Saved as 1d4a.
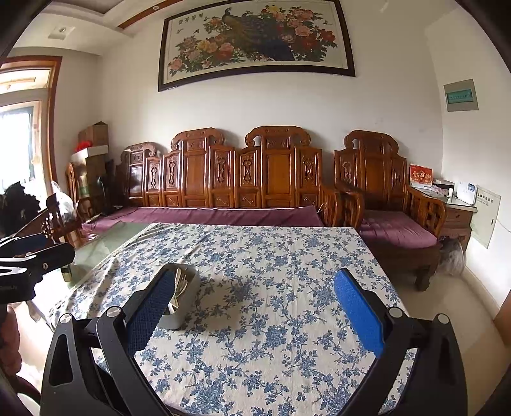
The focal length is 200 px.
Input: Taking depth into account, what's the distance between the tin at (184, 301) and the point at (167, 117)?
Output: Roughly 1.77 metres.
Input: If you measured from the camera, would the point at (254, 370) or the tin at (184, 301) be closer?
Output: The point at (254, 370).
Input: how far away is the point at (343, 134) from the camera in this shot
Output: Roughly 1.41 metres.
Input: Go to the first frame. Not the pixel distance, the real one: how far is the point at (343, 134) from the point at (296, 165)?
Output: Roughly 0.50 metres.
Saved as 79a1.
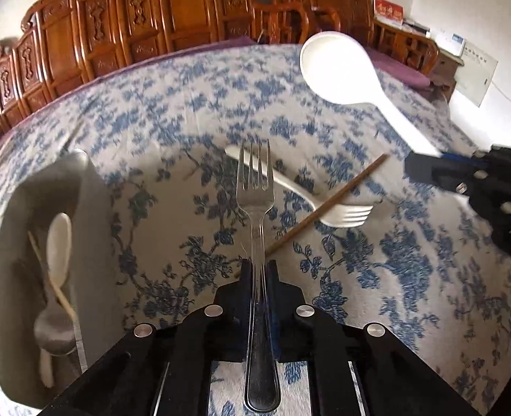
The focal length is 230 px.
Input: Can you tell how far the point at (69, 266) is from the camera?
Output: Roughly 0.09 metres.
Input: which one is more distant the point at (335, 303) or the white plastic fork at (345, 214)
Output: The white plastic fork at (345, 214).
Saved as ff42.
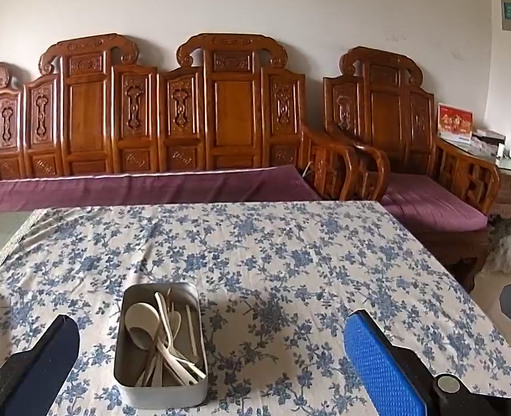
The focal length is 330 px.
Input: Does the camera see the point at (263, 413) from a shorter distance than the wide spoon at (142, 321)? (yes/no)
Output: Yes.
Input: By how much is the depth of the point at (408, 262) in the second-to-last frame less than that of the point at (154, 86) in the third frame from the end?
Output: 1.34 metres.
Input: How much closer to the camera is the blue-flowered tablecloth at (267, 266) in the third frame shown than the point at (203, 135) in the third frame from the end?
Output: 0.88 metres.
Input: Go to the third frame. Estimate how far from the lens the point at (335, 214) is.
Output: Roughly 0.94 metres.
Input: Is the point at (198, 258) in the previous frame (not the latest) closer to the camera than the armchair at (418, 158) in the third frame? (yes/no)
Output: Yes.
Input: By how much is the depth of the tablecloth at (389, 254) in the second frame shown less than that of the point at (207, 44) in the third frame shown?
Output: 1.25 metres.
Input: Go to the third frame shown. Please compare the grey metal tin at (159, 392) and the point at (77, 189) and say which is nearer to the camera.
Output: The grey metal tin at (159, 392).
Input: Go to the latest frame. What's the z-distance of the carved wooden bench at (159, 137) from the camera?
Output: Roughly 1.48 metres.
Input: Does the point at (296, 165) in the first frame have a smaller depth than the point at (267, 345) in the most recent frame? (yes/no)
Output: No.
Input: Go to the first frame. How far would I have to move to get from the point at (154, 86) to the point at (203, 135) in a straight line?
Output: Roughly 0.84 metres.
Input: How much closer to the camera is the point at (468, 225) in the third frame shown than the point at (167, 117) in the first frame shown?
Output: 0.40 metres.
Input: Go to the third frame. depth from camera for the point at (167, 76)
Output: Roughly 1.43 metres.
